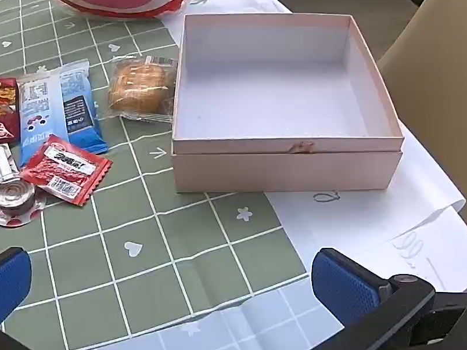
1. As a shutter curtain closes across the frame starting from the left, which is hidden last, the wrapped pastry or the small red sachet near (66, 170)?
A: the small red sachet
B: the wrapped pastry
B
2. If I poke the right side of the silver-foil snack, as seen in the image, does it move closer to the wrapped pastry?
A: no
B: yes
A
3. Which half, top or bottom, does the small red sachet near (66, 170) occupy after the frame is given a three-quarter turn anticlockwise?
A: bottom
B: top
B
